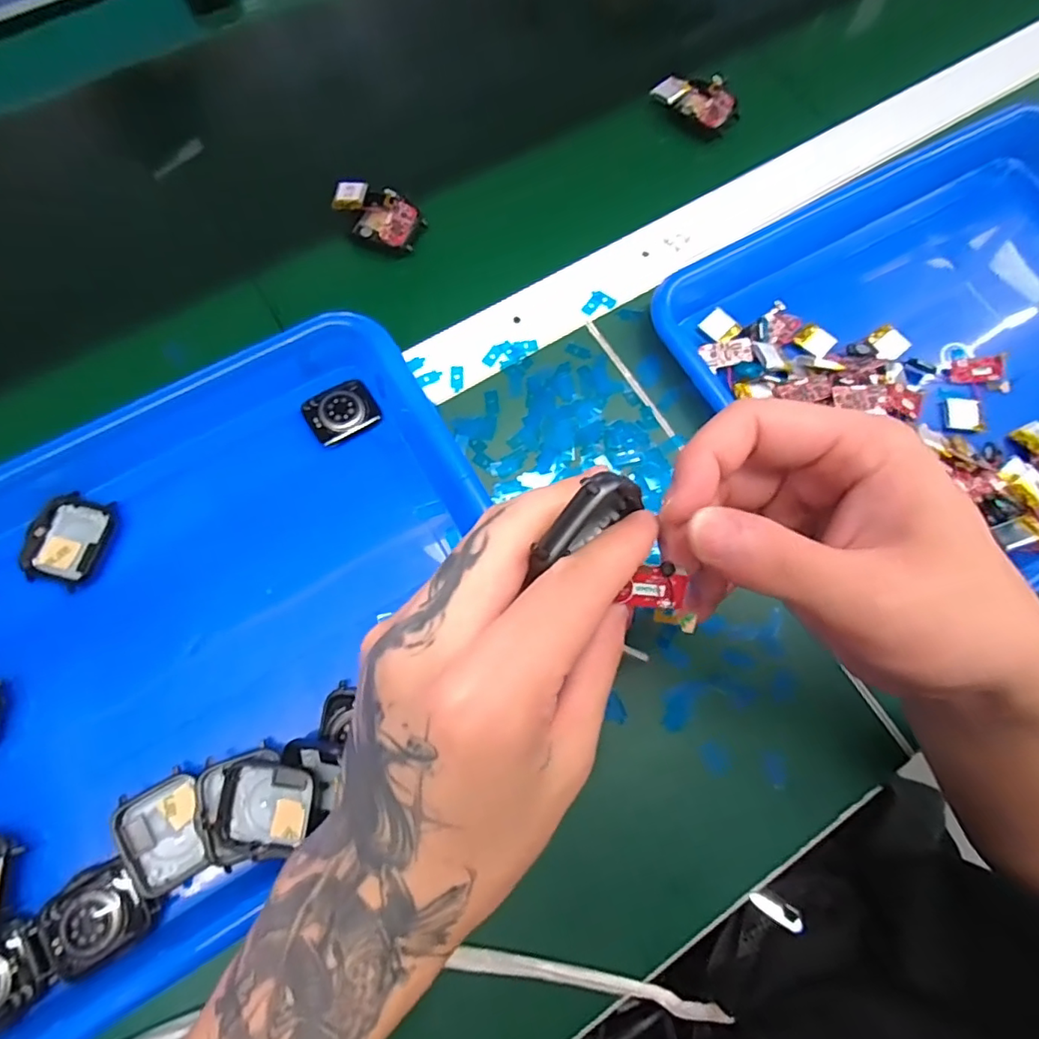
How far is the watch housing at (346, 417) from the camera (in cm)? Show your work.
Edges: (310, 428), (372, 396)
True size ≈ 4.0 cm
Size in pixels = √((372 - 310)² + (428 - 396)²) = 70 px
Focal length ≈ 550 px
Depth = focal length × true size / size in pixels = 550 × 4.0 / 70 = 31.4 cm
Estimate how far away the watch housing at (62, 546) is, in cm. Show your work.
Edges: (77, 493), (48, 580)
True size ≈ 4.8 cm
Size in pixels = √((77 - 48)² + (580 - 493)²) = 92 px
Depth = focal length × true size / size in pixels = 550 × 4.8 / 92 = 28.7 cm
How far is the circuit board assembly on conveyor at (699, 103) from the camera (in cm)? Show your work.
Edges: (651, 98), (736, 98)
True size ≈ 6.1 cm
Size in pixels = 736 - 651 = 85 px
Depth = focal length × true size / size in pixels = 550 × 6.1 / 85 = 39.5 cm
